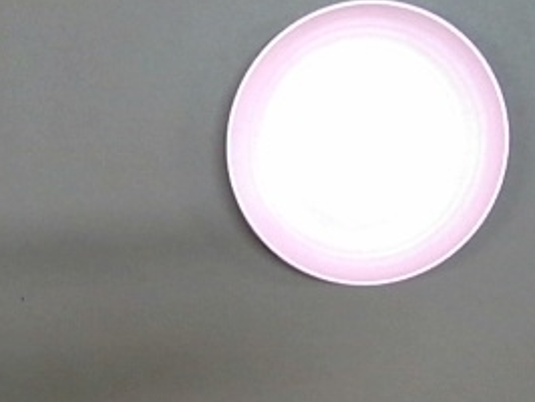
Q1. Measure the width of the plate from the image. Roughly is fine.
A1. 20 cm

